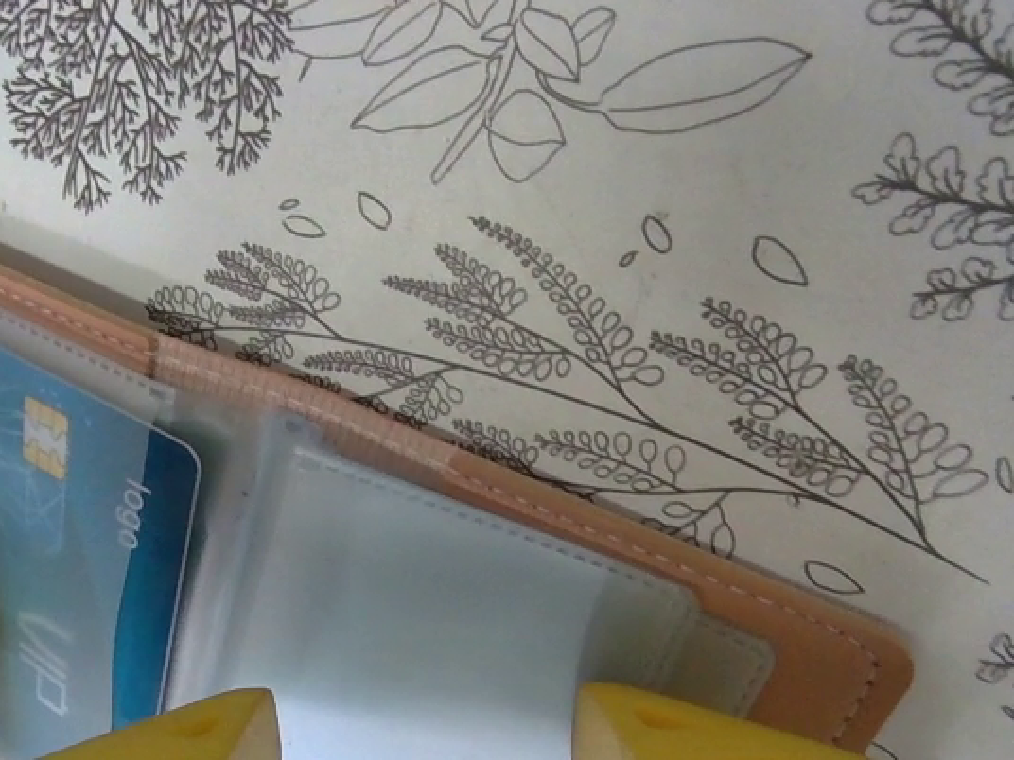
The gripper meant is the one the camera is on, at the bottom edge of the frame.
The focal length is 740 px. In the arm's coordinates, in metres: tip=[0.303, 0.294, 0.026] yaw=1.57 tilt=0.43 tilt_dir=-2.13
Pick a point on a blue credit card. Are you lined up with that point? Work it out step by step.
Blue credit card: at (57, 500)
Going straight down, the gripper lands at: (453, 681)
Error right in the image ≈ -0.061 m
Error up in the image ≈ 0.023 m
Image right, in the arm's axes = (cos(yaw), sin(yaw)) = (cos(1.57), sin(1.57)) = (0.001, 1.000)
Image up, in the arm's axes = (-sin(yaw), cos(yaw)) = (-1.000, 0.001)
Move = error right × image right + error up × image up = -0.061 × (0.001, 1.000) + 0.023 × (-1.000, 0.001) = (-0.023, -0.061) m
Goal = tip + move = (0.303, 0.294) + (-0.023, -0.061) = (0.280, 0.233) m
Length of the move = √((-0.023)² + (-0.061)²) = 0.065 m
Lined up (within 0.02 m)? 0.065 ≥ 0.02, so no
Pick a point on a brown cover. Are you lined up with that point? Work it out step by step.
Brown cover: at (842, 668)
Going straight down, the gripper lands at: (453, 681)
Error right in the image ≈ 0.048 m
Error up in the image ≈ 0.010 m
Image right, in the arm's axes = (cos(yaw), sin(yaw)) = (cos(1.57), sin(1.57)) = (0.001, 1.000)
Image up, in the arm's axes = (-sin(yaw), cos(yaw)) = (-1.000, 0.001)
Move = error right × image right + error up × image up = 0.048 × (0.001, 1.000) + 0.010 × (-1.000, 0.001) = (-0.010, 0.048) m
Goal = tip + move = (0.303, 0.294) + (-0.010, 0.048) = (0.293, 0.342) m
Length of the move = √((-0.010)² + 0.048²) = 0.049 m
Lined up (within 0.02 m)? 0.049 ≥ 0.02, so no
